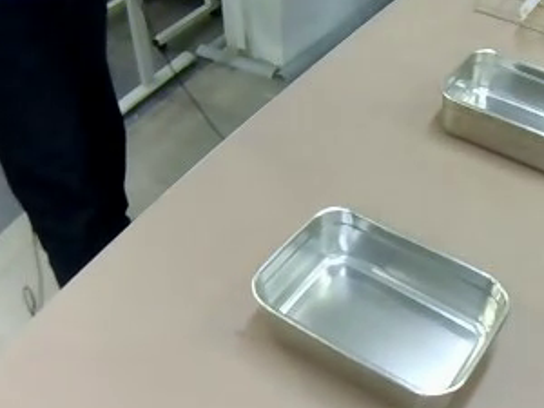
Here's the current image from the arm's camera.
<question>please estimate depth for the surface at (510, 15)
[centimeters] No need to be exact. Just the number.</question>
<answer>93</answer>
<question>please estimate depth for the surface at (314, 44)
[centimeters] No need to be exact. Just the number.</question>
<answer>248</answer>
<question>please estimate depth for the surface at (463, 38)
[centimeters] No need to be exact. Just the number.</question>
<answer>88</answer>
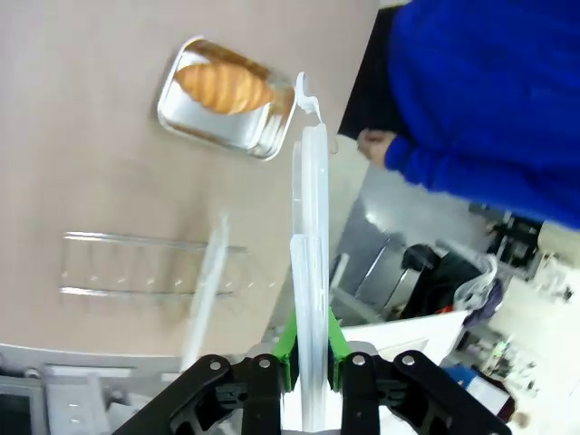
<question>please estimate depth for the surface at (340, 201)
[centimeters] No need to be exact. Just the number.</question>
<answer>189</answer>
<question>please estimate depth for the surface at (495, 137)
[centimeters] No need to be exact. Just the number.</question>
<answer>44</answer>
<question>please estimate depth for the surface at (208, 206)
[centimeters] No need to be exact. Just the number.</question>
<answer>49</answer>
